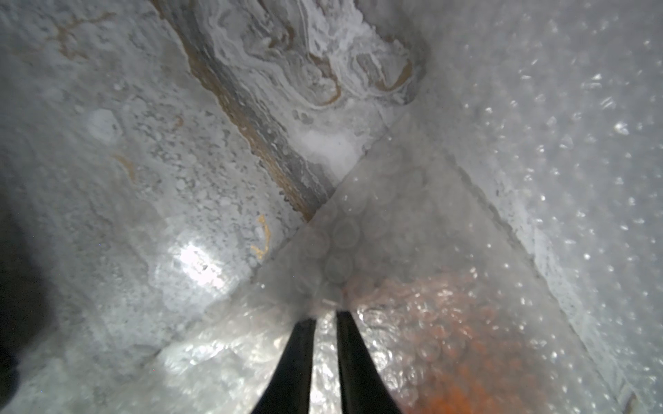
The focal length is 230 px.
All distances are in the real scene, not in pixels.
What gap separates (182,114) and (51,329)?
0.090 metres

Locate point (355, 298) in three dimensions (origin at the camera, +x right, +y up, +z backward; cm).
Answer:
(1.2, -3.9, -9.7)

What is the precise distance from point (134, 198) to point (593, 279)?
19.7 centimetres

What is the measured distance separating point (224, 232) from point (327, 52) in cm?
7.2

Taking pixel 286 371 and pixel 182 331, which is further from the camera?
pixel 182 331

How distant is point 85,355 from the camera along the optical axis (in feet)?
0.292

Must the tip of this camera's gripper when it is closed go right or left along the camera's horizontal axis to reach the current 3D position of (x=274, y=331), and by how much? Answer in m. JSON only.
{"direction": "left", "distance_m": 0.022}

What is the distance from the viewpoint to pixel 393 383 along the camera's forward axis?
0.341 feet

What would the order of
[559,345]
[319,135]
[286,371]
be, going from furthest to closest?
1. [559,345]
2. [319,135]
3. [286,371]

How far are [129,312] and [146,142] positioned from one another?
2.40 inches

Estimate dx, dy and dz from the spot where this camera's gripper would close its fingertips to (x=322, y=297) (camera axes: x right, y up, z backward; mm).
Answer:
(-2, 12, 0)

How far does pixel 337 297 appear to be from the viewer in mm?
96

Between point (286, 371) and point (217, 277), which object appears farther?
point (217, 277)

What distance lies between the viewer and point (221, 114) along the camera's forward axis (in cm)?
8.2

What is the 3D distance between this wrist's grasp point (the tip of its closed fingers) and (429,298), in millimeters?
46

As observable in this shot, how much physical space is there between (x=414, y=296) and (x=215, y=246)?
8.4 centimetres

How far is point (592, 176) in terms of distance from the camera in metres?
0.099

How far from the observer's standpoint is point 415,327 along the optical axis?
0.335 feet

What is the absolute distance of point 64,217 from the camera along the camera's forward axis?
0.081m

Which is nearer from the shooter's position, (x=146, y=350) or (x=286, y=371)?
(x=286, y=371)

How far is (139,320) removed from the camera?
0.293 feet

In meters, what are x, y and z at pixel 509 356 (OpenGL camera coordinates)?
(0.087, -0.071, -0.110)

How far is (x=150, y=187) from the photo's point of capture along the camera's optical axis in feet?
0.272

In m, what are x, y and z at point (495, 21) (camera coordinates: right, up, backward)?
(0.062, 0.061, -0.086)

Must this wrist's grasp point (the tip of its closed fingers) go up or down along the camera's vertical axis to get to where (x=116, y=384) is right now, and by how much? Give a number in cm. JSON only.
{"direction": "down", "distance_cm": 1.9}

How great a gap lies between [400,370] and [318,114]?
10.9cm

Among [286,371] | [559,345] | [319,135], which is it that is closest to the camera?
[286,371]
